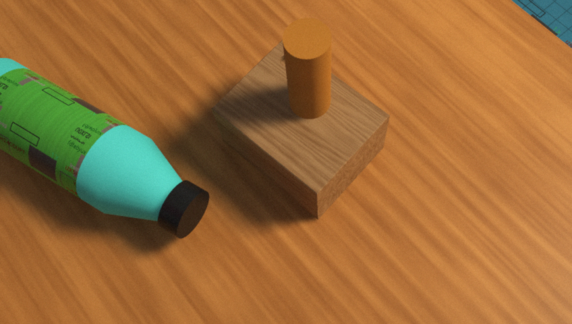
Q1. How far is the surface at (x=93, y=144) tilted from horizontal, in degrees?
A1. 3 deg

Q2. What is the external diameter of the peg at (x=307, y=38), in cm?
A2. 2.3 centimeters

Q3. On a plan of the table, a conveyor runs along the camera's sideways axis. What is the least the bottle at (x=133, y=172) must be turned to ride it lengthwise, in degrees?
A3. 32 deg

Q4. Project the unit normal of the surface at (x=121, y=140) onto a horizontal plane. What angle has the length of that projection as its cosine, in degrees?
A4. 62 deg

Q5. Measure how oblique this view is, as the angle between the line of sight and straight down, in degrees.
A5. 23 deg

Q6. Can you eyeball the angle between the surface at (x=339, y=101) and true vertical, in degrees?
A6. 90 deg

